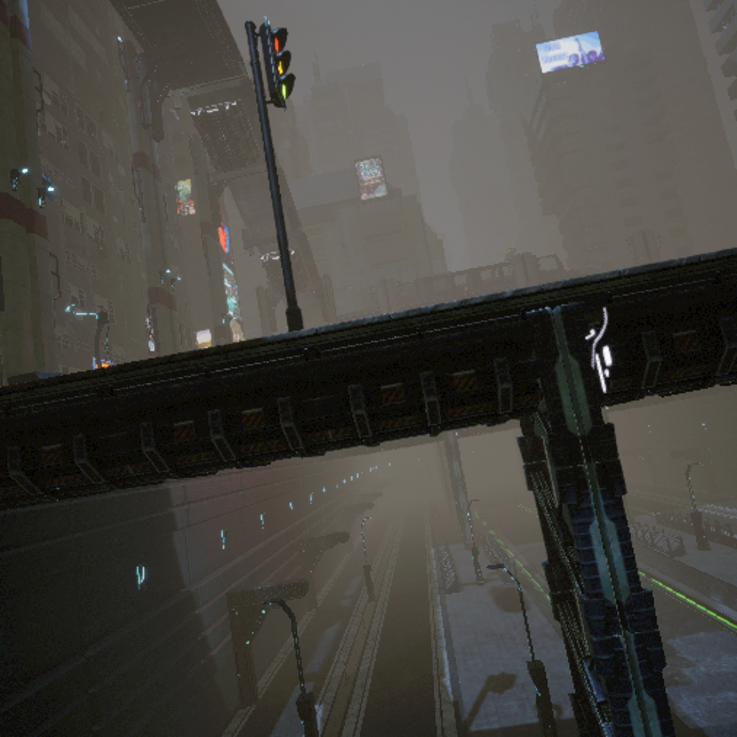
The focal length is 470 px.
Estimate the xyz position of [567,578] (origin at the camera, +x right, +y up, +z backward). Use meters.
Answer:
(4.61, -4.88, -10.33)

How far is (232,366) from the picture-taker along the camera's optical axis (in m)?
9.56

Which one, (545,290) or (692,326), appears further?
(692,326)

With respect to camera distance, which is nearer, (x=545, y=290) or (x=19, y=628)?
(x=545, y=290)

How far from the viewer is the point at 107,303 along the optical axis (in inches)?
1407

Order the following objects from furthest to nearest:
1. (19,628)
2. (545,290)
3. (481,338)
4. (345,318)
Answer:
(345,318), (19,628), (481,338), (545,290)

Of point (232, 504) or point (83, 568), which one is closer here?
point (83, 568)

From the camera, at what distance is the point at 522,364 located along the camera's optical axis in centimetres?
838

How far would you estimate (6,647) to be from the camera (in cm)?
1035

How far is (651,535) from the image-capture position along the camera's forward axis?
104 ft

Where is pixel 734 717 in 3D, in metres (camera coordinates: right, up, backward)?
(12.68, -12.06, -14.94)

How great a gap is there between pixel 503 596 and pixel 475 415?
78.1ft

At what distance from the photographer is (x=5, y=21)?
21.1 meters

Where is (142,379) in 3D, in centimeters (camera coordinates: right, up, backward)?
(-447, -25, -941)

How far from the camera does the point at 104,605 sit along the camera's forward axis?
1350cm

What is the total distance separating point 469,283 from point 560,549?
56.4 m

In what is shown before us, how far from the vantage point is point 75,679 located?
11.7m

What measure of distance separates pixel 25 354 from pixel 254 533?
13.9 m

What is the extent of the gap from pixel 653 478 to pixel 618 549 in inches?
2396

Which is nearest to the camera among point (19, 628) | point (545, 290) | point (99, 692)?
point (545, 290)

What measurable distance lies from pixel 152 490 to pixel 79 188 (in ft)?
93.7

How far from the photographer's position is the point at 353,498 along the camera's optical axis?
195ft

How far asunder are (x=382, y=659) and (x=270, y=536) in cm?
1014
